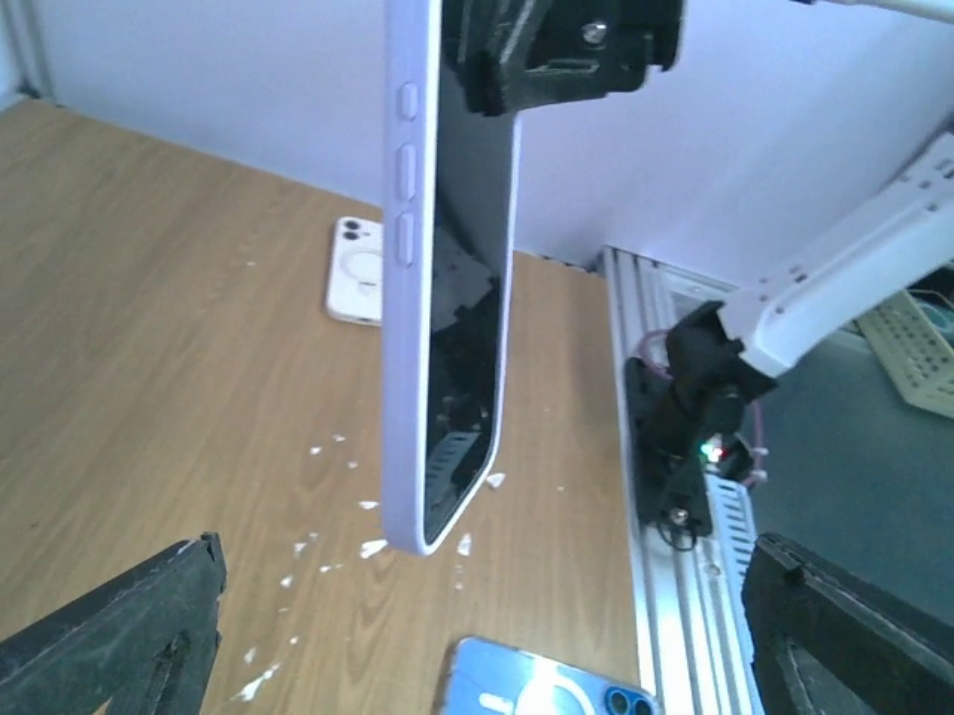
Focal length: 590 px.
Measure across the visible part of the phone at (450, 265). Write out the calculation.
Actual size ~ 12.1 cm
Edge pixels: (446, 535), (453, 74)
Size in pixels = sqrt((453 - 446)**2 + (535 - 74)**2) = 461 px
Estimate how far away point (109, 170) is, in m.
0.606
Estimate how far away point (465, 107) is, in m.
0.144
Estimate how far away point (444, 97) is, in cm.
13.0
